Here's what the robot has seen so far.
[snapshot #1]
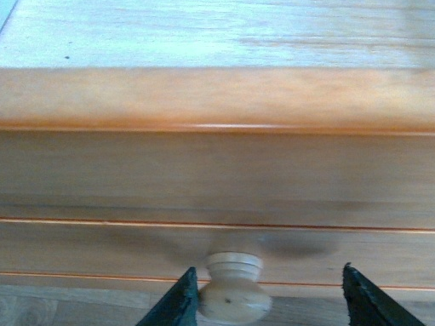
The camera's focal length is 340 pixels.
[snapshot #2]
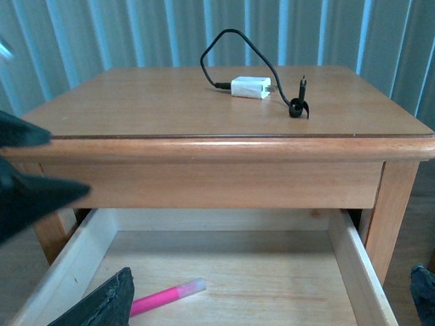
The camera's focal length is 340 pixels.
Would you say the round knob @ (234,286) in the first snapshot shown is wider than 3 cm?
no

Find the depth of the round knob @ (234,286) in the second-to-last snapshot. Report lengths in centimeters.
About 9.5 cm.

